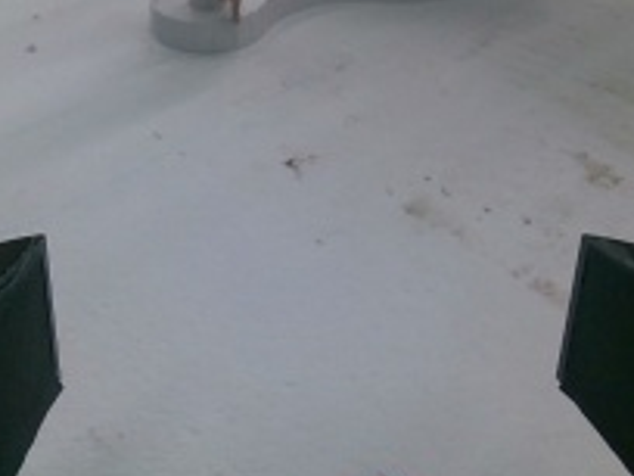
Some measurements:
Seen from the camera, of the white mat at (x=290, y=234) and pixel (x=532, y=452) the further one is the white mat at (x=290, y=234).
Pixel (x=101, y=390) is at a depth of 0.186m.
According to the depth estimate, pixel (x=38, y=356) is 0.093m from the camera.
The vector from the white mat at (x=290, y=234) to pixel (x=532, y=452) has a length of 0.103m.
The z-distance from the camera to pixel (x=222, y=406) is 0.185m.
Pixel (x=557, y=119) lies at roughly 0.295m from the camera.
